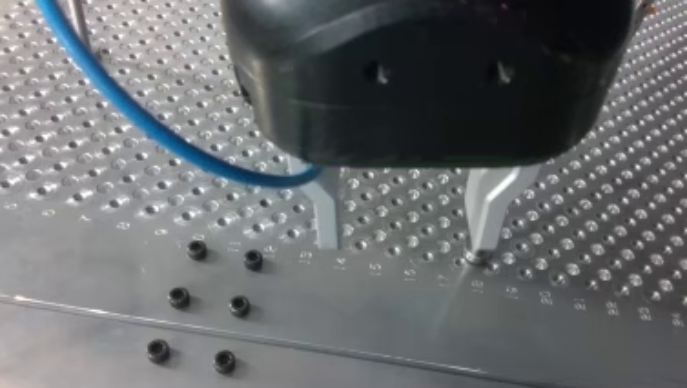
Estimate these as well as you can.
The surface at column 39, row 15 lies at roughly 0.435 m from the camera.
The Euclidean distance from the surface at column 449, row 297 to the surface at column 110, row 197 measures 0.201 m.
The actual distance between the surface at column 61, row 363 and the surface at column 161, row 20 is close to 0.296 m.
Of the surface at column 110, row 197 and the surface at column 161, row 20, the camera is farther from the surface at column 161, row 20.
